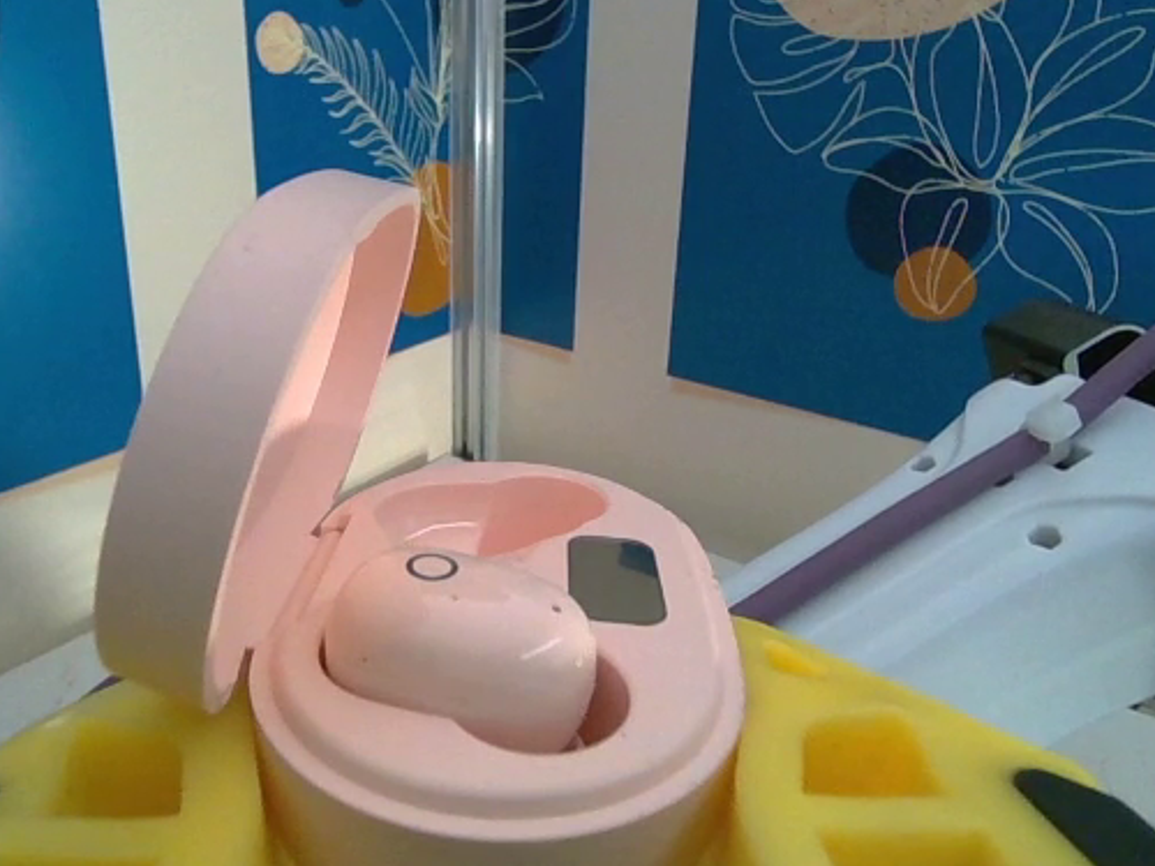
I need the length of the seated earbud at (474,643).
21 millimetres
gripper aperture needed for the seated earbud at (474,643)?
13 millimetres
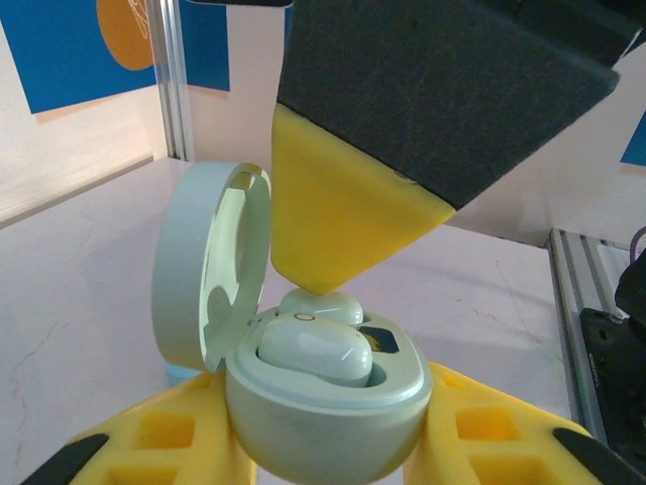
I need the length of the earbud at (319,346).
20 millimetres
